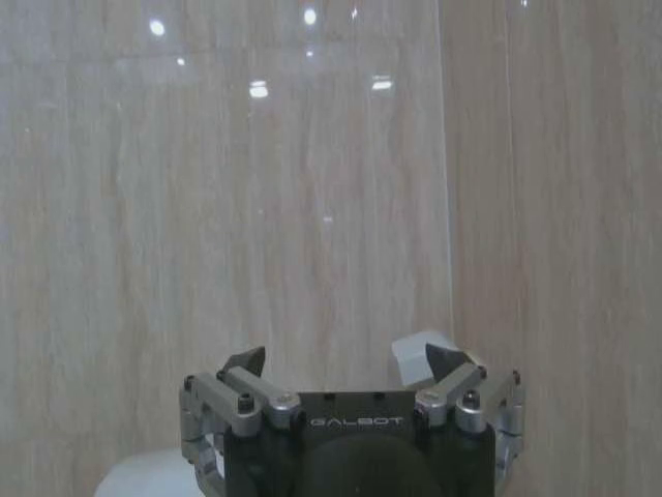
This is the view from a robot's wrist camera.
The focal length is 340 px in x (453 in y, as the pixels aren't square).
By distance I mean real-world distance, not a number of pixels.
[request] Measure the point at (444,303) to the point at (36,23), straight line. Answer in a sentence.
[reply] In the real scene, the point at (444,303) and the point at (36,23) are separated by 954 mm, point to point.
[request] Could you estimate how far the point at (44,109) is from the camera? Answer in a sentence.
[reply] From the lens, the point at (44,109) is about 690 mm away.
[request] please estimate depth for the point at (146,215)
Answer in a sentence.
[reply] From the viewpoint of this photo, the point at (146,215) is 699 mm away.
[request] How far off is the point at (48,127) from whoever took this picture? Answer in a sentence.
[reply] The point at (48,127) lies at roughly 691 mm from the camera.
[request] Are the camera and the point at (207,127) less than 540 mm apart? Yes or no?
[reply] no
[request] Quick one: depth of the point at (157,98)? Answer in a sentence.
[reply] The point at (157,98) has a depth from the camera of 692 mm.
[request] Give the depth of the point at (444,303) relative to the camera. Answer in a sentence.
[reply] From where the picture was taken, the point at (444,303) is about 709 mm away.
